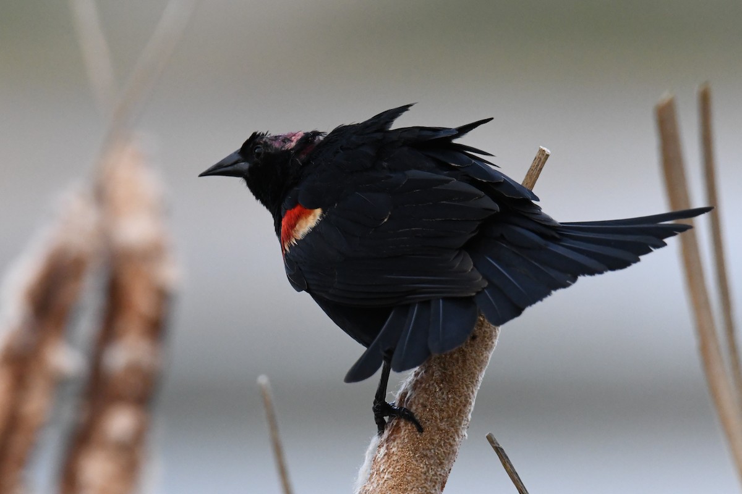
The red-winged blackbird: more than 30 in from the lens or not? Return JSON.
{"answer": false}

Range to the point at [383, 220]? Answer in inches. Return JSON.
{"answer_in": 18.0}

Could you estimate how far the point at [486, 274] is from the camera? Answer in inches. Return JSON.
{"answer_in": 16.6}

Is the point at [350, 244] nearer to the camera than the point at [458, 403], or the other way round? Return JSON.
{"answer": "point at [458, 403]"}

